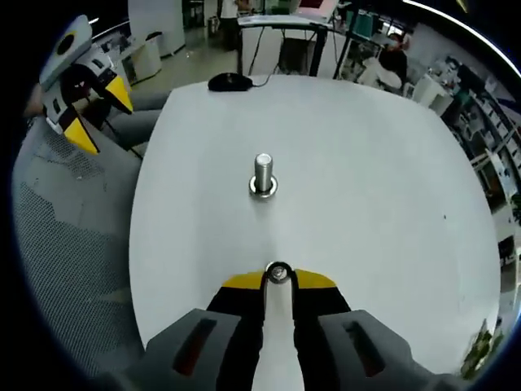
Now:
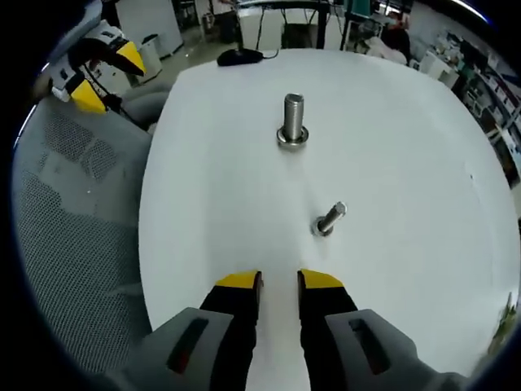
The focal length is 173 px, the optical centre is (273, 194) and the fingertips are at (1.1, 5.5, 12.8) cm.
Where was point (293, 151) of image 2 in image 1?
[263, 201]
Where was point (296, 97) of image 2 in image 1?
[266, 159]
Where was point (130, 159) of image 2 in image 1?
[119, 179]
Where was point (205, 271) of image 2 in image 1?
[191, 285]
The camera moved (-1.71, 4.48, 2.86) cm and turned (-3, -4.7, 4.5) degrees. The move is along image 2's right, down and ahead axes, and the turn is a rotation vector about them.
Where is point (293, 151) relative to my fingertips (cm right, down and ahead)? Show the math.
In image 1: (263, 201)
Lens distortion: small
With the camera's turn undone = (263, 201) rotated by (3, 4.7, -4.5) degrees = (277, 192)
Shift in y = 192 - 151 = 41 px
Pixels from centre = 192 - 194 = -2 px
Depth = (focal length * move down - pixels from centre * move ahead) / shift = (173 * 4.48 - (-2) * 2.86) / 41 = (775.04 - (-5.72)) / 41 = 780.76 / 41 = 19.0 cm
Right of the camera ≈ 2.3 cm
Down from the camera ≈ -4.9 cm
Offset = (right, down, depth) - fingertips = (2.3, -4.9, 19.0) - (1.1, 5.5, 12.8) = (1.2, -10.4, 6.2) cm
If I closed now, would that point be between the fingertips? no
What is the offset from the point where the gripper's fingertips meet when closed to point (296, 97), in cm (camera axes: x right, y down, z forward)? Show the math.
In image 1: (266, 159)
Lens distortion: too large to triangulate
Estimated depth ≈ 14.0 cm
Right of the camera ≈ 2.2 cm
Down from the camera ≈ -8.9 cm
Offset = (right, down, depth) - fingertips = (2.2, -8.9, 14.0) - (1.1, 5.5, 12.8) = (1.1, -14.4, 1.2) cm
If I closed now, would that point be between the fingertips? no
